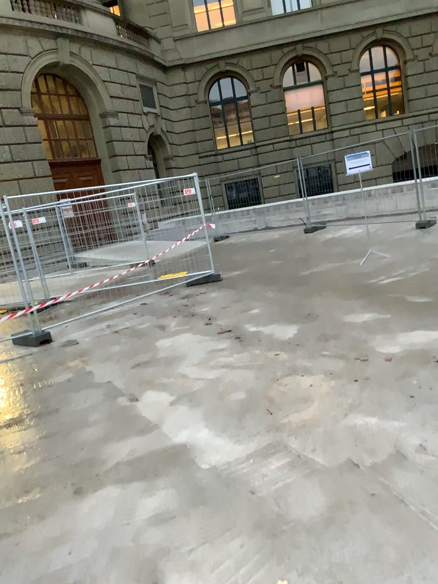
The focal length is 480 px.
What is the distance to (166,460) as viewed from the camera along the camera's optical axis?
2842 millimetres

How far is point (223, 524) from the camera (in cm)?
219

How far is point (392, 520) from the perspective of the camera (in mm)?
2025

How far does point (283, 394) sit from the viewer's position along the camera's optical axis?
349 centimetres

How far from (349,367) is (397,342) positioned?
59 cm

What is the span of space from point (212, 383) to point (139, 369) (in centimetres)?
95

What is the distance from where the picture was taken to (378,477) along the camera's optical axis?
91.8 inches

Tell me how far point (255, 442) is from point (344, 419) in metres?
0.57

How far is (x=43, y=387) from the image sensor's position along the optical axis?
453cm

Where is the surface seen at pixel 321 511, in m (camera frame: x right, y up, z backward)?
(0.46, -1.01, -2.16)

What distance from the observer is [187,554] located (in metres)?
2.04

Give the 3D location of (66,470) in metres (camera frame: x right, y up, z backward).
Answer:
(-0.93, -1.12, -2.95)

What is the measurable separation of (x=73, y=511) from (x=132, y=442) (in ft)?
2.26

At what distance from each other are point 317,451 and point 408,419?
59 centimetres

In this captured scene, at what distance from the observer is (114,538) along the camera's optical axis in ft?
7.29

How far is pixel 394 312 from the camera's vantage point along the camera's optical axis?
195 inches

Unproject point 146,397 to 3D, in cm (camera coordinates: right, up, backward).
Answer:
(-58, -89, -388)
